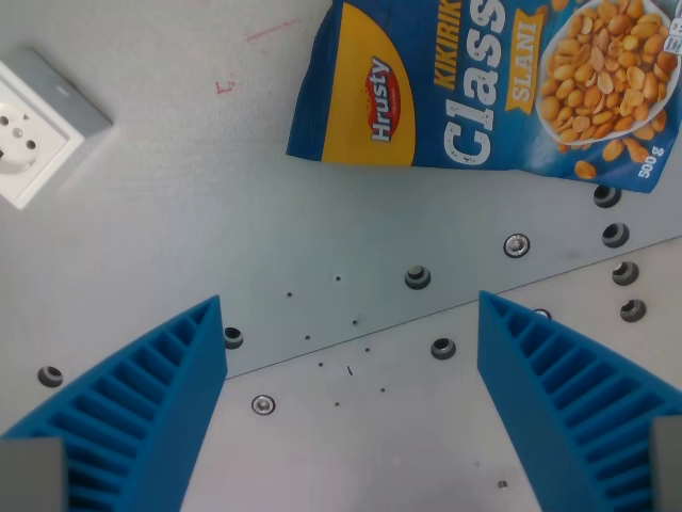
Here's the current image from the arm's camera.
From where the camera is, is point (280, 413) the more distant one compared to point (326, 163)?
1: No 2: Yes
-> 2
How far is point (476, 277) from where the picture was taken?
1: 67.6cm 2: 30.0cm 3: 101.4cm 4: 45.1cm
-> 4
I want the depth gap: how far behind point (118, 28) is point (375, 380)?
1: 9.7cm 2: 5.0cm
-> 1
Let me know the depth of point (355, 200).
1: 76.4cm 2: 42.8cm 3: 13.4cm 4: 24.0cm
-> 2
